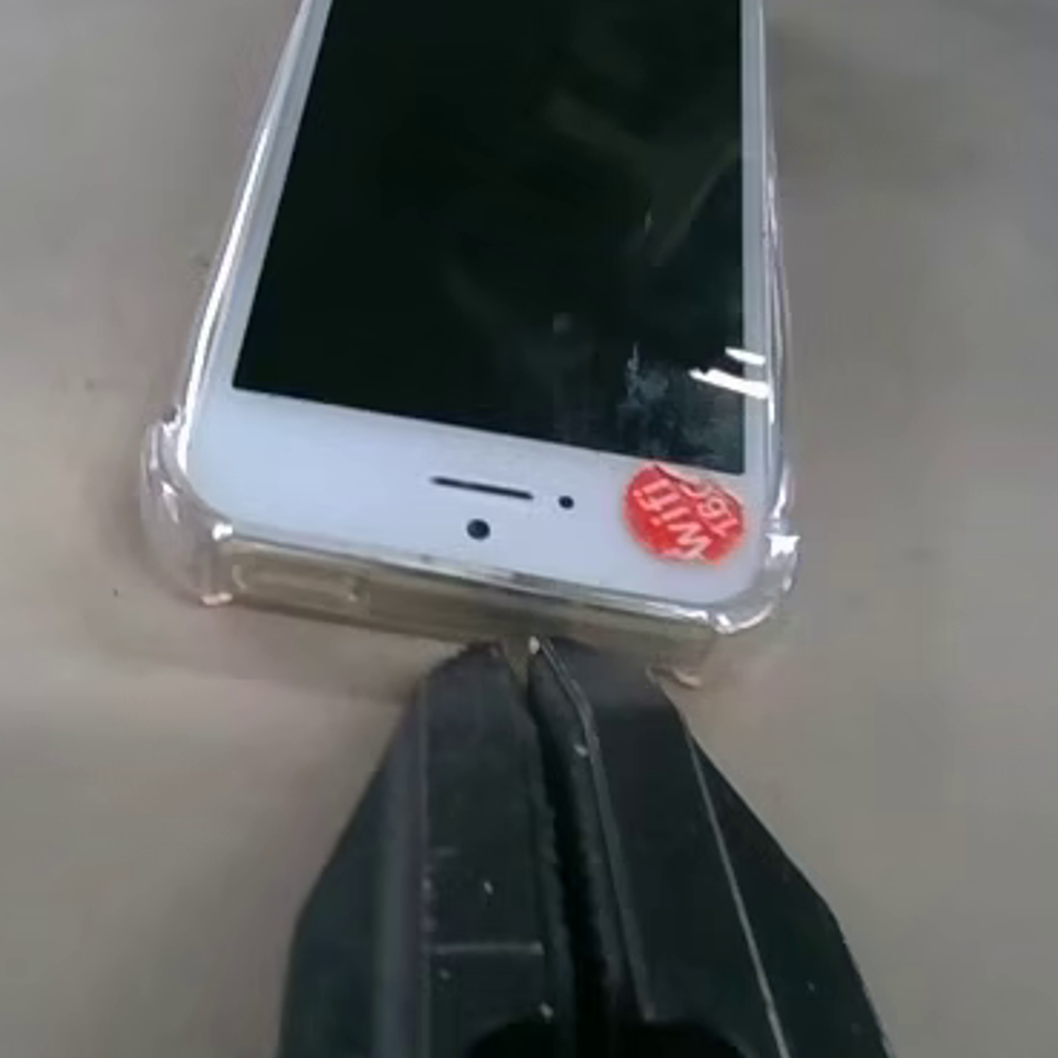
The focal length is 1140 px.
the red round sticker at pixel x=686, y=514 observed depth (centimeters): 10.5
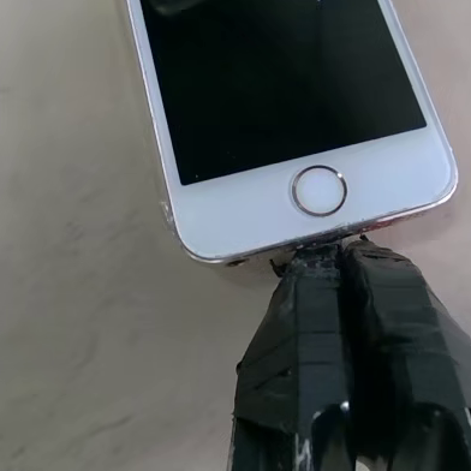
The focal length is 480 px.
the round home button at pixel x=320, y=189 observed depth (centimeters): 9.5
